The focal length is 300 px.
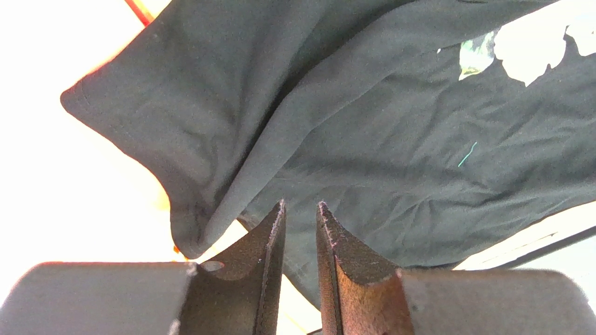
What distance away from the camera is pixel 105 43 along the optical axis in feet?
0.578

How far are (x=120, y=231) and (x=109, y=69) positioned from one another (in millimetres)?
154

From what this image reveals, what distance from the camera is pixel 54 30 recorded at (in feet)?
0.553

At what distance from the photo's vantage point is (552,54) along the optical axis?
0.706ft

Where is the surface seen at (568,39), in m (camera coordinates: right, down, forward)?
(0.188, -0.093, 0.211)

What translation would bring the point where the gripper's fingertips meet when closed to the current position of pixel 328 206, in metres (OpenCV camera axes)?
(0.024, 0.013, 0.122)

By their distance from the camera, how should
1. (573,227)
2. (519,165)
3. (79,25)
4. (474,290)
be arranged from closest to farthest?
1. (474,290)
2. (79,25)
3. (519,165)
4. (573,227)

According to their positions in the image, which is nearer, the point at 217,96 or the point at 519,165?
the point at 217,96

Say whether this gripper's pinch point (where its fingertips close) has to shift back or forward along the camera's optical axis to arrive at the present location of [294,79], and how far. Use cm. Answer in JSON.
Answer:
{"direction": "forward", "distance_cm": 5.5}

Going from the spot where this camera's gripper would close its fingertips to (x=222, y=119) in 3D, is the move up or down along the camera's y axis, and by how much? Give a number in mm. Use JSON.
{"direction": "up", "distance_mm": 54}

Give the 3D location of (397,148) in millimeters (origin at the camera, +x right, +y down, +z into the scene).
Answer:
(78, -18, 246)

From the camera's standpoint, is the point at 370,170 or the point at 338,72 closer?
the point at 338,72

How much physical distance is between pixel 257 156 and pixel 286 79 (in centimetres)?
5.6

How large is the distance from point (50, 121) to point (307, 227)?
0.209m

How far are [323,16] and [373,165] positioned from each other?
0.399 feet

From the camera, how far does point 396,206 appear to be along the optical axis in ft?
0.909

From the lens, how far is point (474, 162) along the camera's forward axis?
0.259m

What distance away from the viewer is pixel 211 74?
19.1 cm

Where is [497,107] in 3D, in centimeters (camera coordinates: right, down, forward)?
(15.3, -5.0, 23.4)

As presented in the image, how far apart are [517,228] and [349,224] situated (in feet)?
0.554

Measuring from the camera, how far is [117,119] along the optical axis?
0.619ft

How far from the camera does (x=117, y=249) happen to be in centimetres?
27.3

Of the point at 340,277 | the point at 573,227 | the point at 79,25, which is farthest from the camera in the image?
the point at 573,227

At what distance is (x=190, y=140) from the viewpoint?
20.9cm

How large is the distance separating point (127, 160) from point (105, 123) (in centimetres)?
4.2

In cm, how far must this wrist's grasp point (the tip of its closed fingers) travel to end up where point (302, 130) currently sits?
8.6

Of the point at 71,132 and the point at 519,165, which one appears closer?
the point at 71,132
